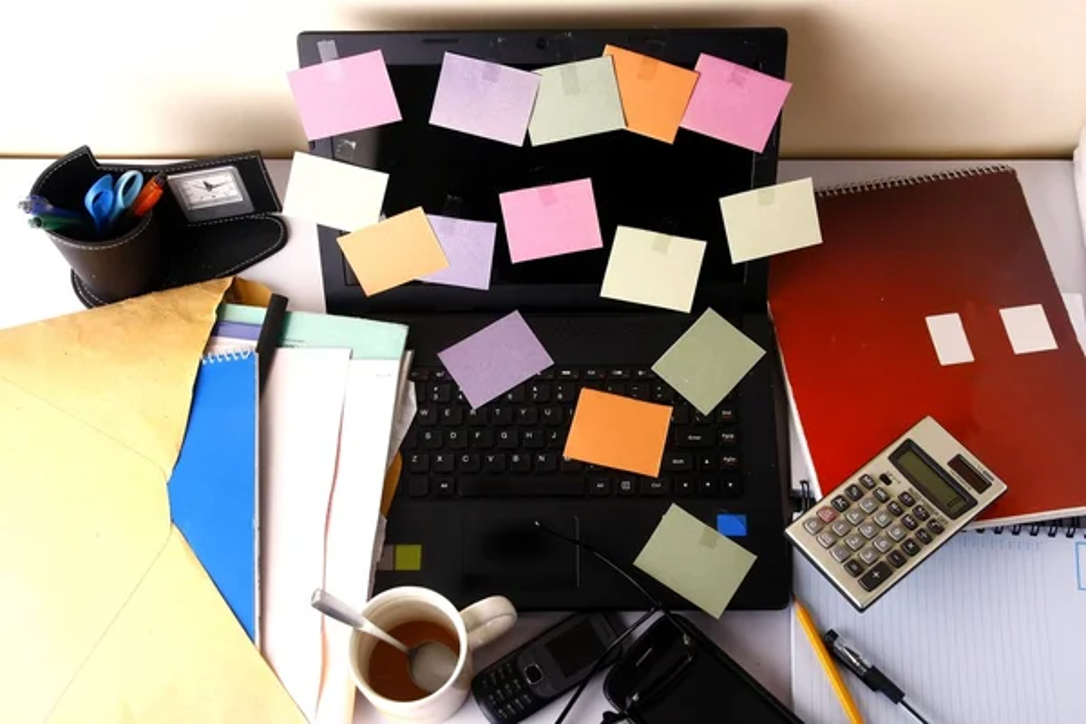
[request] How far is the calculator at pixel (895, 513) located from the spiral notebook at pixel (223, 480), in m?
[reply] 0.517 m
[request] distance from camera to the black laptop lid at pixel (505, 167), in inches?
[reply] 46.6 in
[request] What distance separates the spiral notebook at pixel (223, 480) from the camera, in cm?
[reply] 116.0 cm
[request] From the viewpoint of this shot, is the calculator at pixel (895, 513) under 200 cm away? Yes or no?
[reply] Yes
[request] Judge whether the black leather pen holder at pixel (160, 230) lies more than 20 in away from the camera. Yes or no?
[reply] Yes
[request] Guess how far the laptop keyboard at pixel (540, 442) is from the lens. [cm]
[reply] 117.9 cm
